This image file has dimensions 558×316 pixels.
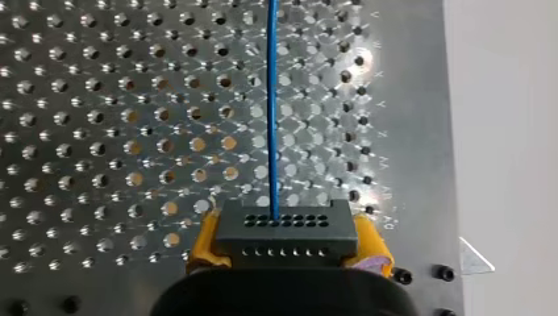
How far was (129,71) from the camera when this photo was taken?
0.250 metres

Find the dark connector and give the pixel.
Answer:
[286,228]

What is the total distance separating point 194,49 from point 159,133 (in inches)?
2.30

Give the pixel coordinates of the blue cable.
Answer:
(273, 99)

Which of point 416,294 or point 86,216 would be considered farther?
point 416,294

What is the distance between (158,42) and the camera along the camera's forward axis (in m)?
0.251

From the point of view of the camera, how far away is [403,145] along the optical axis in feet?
0.878

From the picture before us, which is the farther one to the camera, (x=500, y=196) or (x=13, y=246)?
(x=500, y=196)

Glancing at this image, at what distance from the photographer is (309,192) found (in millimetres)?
261

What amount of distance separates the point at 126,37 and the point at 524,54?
277mm

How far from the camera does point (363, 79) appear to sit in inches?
10.45

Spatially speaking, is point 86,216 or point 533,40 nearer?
point 86,216

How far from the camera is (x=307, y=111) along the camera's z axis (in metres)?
0.261

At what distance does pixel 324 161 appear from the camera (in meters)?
0.262

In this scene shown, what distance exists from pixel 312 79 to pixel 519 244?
0.664 feet

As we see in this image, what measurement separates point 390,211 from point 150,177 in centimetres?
15.8

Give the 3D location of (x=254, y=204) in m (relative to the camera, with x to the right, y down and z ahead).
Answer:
(-0.017, 0.023, 0.258)

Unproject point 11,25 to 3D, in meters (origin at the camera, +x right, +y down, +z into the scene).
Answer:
(-0.165, -0.088, 0.243)

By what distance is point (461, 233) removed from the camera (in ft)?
0.959
